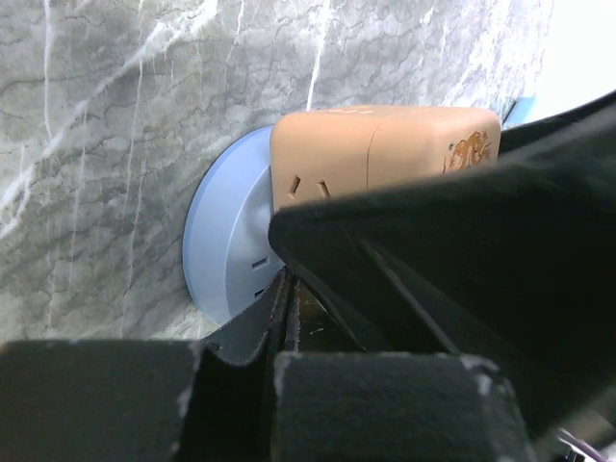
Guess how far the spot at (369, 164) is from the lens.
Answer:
10.1 centimeters.
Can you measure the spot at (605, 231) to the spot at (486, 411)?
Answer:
3.8 centimeters.
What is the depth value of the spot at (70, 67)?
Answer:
10.6 centimeters.
